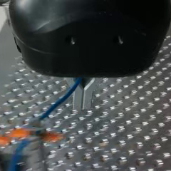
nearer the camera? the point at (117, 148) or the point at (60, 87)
point at (117, 148)
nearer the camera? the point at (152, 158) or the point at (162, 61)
point at (152, 158)
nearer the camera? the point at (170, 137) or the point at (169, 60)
point at (170, 137)
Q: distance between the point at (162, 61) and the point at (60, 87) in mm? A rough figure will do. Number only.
169
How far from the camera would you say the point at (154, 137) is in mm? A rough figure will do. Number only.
270
